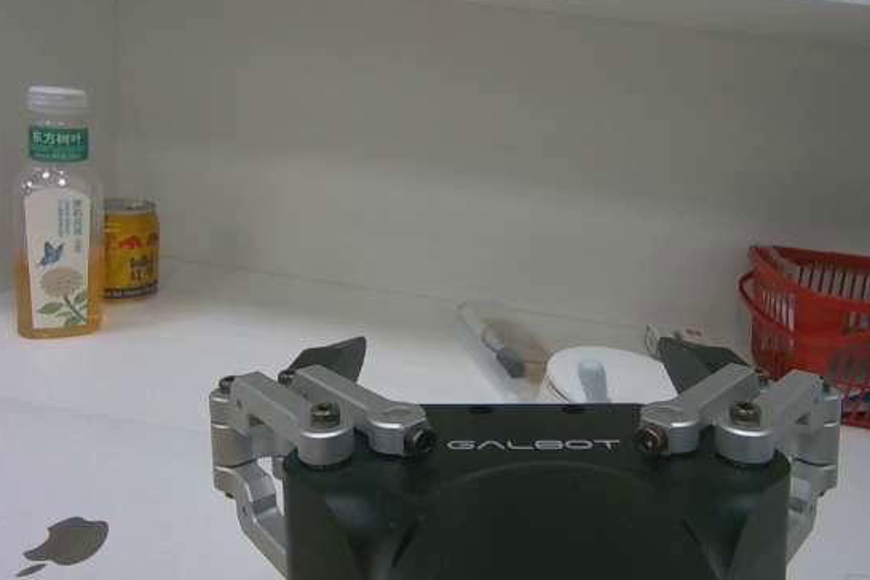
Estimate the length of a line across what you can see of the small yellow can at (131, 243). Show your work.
Real span ~ 9.4 cm
Edges: (131, 298), (132, 200)
Span in pixels = sqrt((132 - 131)**2 + (298 - 200)**2) = 98 px
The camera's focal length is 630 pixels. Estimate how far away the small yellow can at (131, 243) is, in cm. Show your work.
Distance = focal length * real span / span in pixels = 630 * 9.4 / 98 = 60.4 cm
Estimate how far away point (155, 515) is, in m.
0.322
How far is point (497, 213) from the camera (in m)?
0.692
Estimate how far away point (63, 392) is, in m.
0.442
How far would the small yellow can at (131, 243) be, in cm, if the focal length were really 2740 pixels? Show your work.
Distance = focal length * real span / span in pixels = 2740 * 9.4 / 98 = 262.8 cm
